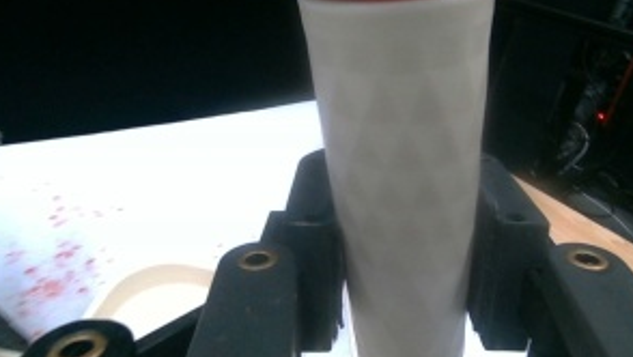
Query: How far is the red-capped brush at x=397, y=132 away from the spot at pixel x=136, y=289? (Unit: mm)
Result: 234
Query: For this image, is the spot at pixel x=237, y=239 less than 500 mm away from the camera? Write 1 for yes and 0 for no.
Result: 1
Query: Which is farther from the spot the photo was taken from, the red-capped brush at x=397, y=132 or the spot at pixel x=448, y=349?
Result: spot at pixel x=448, y=349
Query: How far do you reckon the spot at pixel x=558, y=216 is from the spot at pixel x=573, y=3? (Unit: mm)
Result: 1177
Query: How far apart are the spot at pixel x=448, y=349 and the spot at pixel x=384, y=338 in real space, point to point? (Unit: mm)
Result: 14
Query: In terms of depth, which comes first from the camera: the spot at pixel x=543, y=153 or the spot at pixel x=573, y=3?
Result: spot at pixel x=573, y=3
Query: From where this photo was taken, how far away is the spot at pixel x=136, y=289? (Unit: mm)
Result: 262
Query: What is the distance between the spot at pixel x=543, y=153 and the spot at pixel x=237, y=239, measured point to point? (Unit: mm)
Result: 1559
